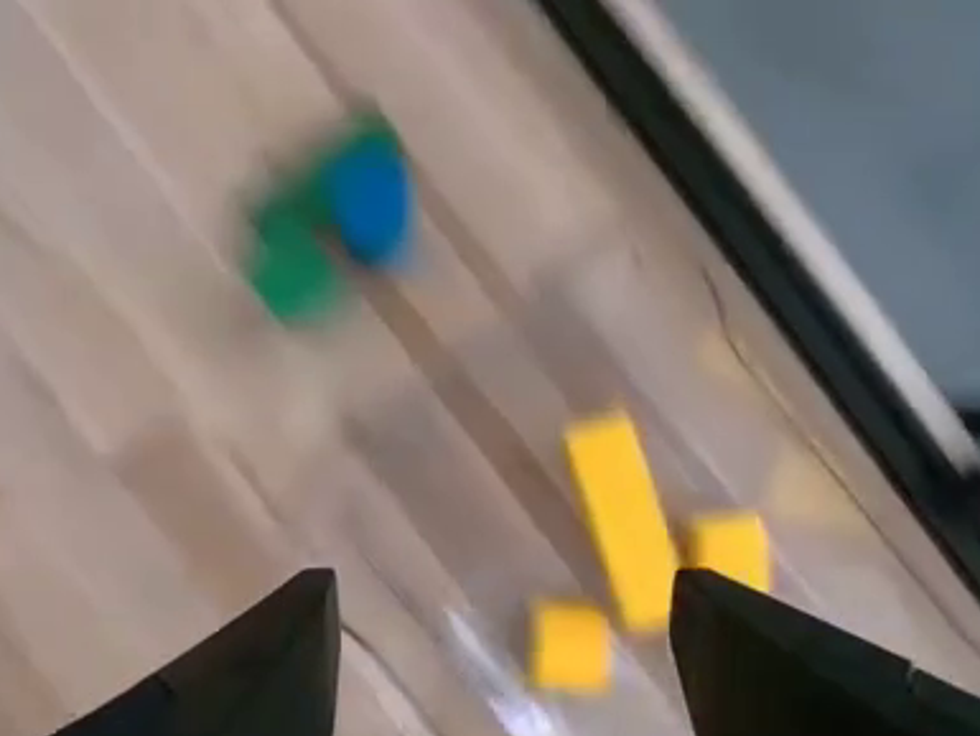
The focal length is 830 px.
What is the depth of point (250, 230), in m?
0.368
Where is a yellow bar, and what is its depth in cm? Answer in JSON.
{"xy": [607, 454], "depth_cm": 35.6}
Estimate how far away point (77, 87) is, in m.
0.366
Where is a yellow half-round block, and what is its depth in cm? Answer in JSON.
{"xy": [566, 622], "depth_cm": 35.3}
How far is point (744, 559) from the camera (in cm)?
35.8
